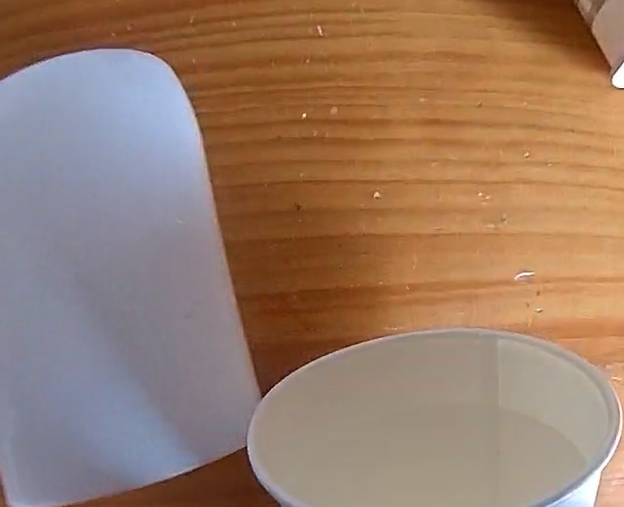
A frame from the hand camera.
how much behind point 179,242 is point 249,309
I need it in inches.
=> 1.7 in.
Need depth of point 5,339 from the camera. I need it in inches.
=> 4.2 in.
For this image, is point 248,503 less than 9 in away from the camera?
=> Yes.
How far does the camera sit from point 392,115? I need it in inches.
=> 6.5 in.
